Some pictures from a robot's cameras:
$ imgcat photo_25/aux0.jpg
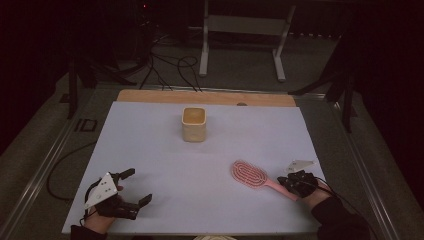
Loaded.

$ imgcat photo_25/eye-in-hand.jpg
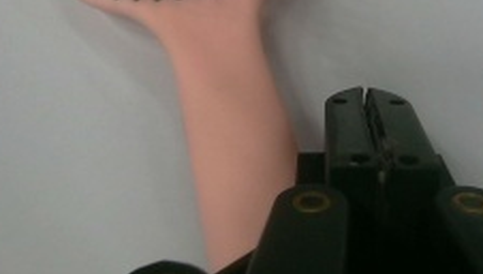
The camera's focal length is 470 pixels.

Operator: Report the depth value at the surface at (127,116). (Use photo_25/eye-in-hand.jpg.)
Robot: 0.121 metres
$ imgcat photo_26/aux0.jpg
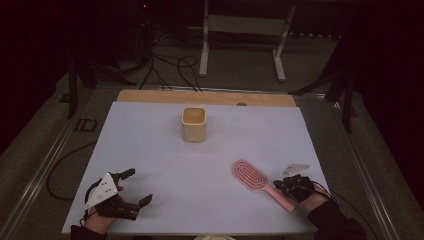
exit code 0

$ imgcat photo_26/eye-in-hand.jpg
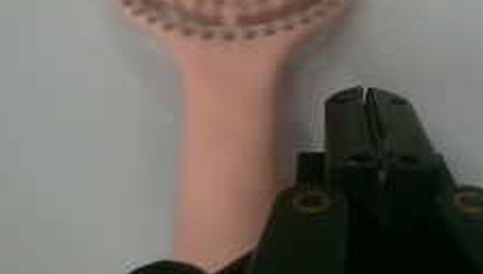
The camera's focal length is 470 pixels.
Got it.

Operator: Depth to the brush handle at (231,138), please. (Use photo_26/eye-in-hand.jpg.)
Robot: 0.103 metres
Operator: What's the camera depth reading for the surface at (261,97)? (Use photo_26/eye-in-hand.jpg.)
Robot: 0.106 metres
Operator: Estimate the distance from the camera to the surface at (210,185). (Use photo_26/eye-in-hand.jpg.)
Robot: 0.101 metres
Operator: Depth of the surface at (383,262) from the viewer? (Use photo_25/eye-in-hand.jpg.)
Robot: 0.076 metres
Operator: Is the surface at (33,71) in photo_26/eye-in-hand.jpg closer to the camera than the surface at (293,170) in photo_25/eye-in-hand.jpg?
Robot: No
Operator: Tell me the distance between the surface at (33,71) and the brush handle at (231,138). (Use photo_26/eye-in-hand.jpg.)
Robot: 0.061 metres
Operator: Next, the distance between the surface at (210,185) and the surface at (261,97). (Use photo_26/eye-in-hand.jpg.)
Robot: 0.022 metres
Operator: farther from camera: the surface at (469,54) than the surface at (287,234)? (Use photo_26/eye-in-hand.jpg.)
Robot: Yes
